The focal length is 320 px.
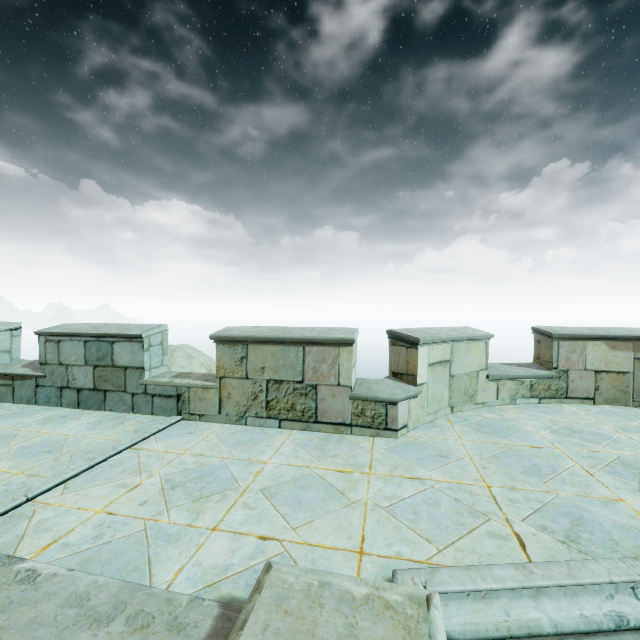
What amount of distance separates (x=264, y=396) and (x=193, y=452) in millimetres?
1290

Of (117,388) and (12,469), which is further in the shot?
(117,388)

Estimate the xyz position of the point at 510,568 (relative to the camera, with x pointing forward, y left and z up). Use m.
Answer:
(2.18, -1.30, -1.69)

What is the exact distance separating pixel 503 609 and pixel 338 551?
3.64ft

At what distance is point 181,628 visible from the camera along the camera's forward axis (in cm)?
169

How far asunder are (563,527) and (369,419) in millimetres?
2419

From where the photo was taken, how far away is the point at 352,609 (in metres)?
1.56

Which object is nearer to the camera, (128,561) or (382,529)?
(128,561)

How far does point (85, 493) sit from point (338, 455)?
2.74 metres

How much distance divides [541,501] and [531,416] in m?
3.01

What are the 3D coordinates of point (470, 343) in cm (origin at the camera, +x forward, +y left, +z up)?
(600, -282, -44)

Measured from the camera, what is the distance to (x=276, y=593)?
5.39 ft

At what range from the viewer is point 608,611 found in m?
2.05

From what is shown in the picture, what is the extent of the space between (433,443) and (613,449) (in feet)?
7.82

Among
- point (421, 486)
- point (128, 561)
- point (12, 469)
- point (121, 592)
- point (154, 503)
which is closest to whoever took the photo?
point (121, 592)

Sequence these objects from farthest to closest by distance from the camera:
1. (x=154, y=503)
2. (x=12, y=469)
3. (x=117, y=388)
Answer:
(x=117, y=388) → (x=12, y=469) → (x=154, y=503)

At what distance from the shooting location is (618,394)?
20.9 ft

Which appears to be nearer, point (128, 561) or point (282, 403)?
point (128, 561)

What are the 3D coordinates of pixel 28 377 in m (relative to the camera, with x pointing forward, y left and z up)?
(6.05, 5.52, -1.09)

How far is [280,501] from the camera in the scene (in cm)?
310

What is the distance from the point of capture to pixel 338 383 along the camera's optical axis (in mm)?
4801

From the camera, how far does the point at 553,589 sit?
6.82ft

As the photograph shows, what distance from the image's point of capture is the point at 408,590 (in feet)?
5.47
